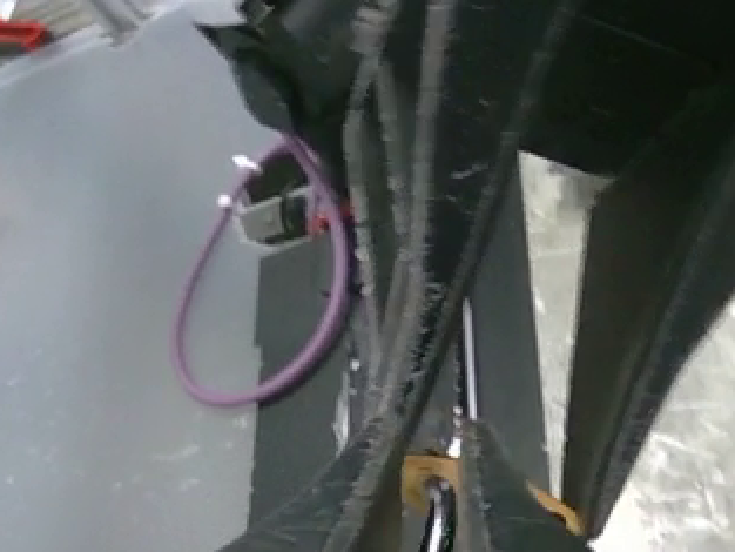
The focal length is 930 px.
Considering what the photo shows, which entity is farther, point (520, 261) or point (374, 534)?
point (520, 261)

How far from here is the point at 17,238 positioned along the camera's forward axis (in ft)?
2.388

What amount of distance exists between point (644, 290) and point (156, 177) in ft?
1.851

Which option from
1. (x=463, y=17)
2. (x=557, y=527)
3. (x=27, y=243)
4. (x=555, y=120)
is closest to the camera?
(x=557, y=527)

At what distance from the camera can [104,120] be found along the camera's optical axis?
76.4 cm

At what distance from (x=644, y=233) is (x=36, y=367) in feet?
1.762

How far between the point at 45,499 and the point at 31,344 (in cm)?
13.0

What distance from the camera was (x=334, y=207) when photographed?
21.71 inches

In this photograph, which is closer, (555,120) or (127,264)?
(555,120)

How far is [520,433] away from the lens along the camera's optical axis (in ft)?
1.403

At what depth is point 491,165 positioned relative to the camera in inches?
5.59

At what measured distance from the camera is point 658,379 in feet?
0.509

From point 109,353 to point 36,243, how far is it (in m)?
0.158

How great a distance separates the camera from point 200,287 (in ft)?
1.942

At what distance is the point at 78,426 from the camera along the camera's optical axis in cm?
57.6

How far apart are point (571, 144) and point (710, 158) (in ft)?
0.147

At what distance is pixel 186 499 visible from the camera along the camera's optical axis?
49.9cm

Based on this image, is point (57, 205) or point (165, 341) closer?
point (165, 341)

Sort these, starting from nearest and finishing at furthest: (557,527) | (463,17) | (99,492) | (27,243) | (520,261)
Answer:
1. (557,527)
2. (463,17)
3. (520,261)
4. (99,492)
5. (27,243)

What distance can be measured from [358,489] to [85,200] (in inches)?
25.25

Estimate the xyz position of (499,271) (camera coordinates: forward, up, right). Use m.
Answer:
(0.488, 0.002, 0.070)

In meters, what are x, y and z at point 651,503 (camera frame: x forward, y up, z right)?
(0.376, -0.096, 0.120)

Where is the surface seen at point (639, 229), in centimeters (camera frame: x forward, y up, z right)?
(17.1, 0.9, 5.1)
